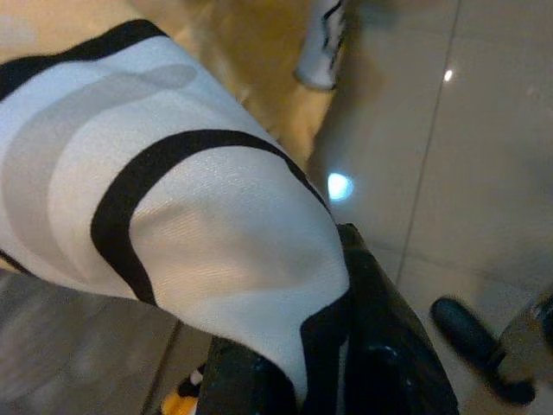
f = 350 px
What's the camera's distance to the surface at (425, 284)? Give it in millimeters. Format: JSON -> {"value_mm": 621}
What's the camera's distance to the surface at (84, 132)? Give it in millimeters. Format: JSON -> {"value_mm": 66}
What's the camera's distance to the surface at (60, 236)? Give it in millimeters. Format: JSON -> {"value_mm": 70}
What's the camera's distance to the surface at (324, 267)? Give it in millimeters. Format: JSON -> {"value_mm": 61}
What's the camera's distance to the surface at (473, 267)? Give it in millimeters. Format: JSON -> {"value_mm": 621}
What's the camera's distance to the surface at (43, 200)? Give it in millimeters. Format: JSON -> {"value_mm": 68}
